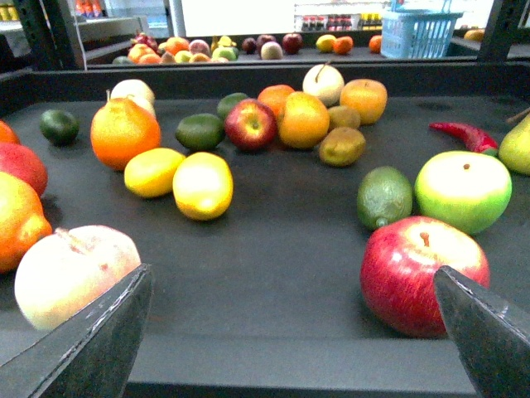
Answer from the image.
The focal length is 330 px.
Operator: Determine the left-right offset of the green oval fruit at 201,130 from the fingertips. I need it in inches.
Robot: 4 in to the left
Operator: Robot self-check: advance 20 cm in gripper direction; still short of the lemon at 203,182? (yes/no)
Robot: yes
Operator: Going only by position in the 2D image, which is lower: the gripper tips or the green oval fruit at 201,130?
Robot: the gripper tips
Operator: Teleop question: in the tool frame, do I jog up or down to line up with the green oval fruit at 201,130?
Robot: down
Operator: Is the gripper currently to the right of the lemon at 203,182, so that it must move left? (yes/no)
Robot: yes
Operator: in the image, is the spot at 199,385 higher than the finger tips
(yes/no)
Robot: no
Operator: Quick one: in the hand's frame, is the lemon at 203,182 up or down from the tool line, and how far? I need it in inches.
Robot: 4 in down
